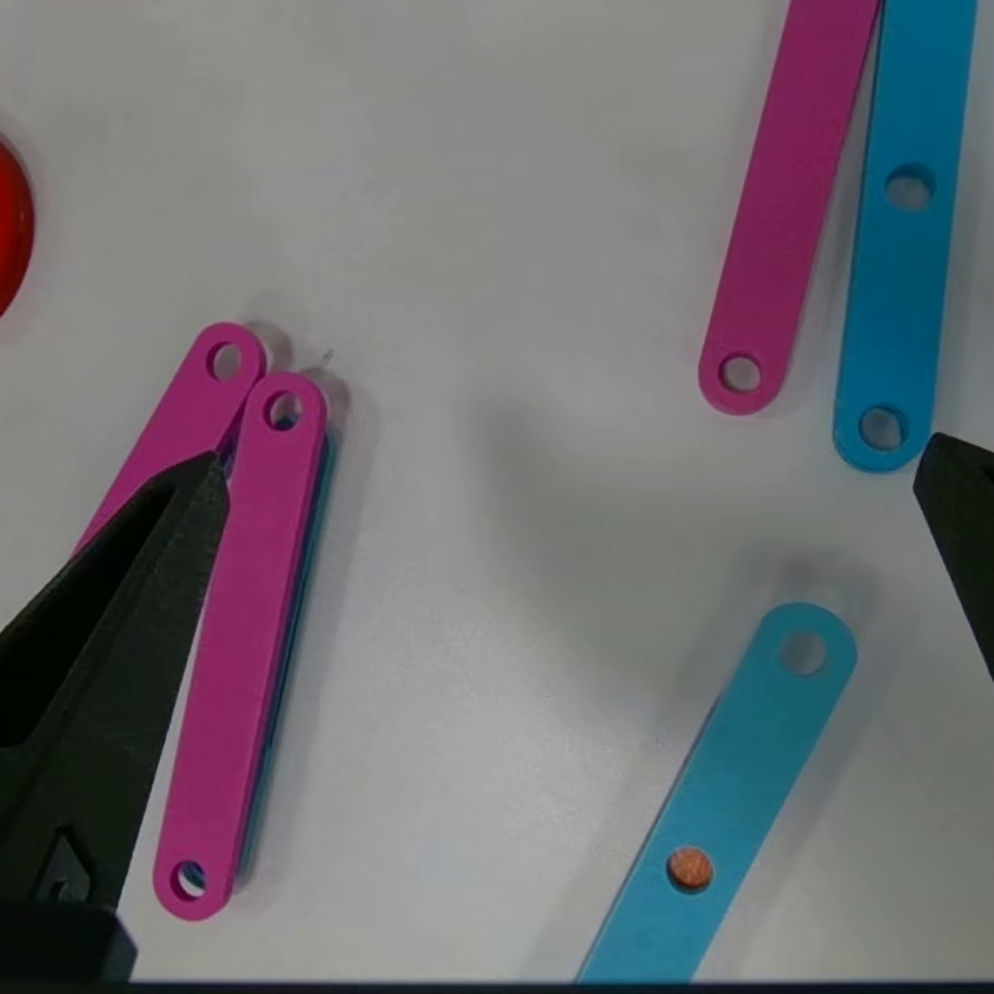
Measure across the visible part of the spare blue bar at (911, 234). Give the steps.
Physical size ≈ 1.9 cm
Endpoints: (855, 229), (951, 239)
Size in the image = √((951 - 855)² + (239 - 229)²) = 97 px
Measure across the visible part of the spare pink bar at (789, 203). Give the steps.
Physical size ≈ 1.8 cm
Endpoints: (742, 191), (828, 213)
Size in the image = √((828 - 742)² + (213 - 191)²) = 89 px
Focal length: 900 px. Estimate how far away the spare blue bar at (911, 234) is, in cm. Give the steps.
Depth = focal length · physical size / size in the image = 900 · 1.9 / 97 = 17.6 cm
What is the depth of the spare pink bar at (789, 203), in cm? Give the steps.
Depth = focal length · physical size / size in the image = 900 · 1.8 / 89 = 18.2 cm
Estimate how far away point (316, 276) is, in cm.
22.2
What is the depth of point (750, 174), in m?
0.191
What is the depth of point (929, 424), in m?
0.181
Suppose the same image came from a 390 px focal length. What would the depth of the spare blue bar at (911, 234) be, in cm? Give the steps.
Depth = focal length · physical size / size in the image = 390 · 1.9 / 97 = 7.6 cm
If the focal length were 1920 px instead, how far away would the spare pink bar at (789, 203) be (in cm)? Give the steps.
Depth = focal length · physical size / size in the image = 1920 · 1.8 / 89 = 38.8 cm
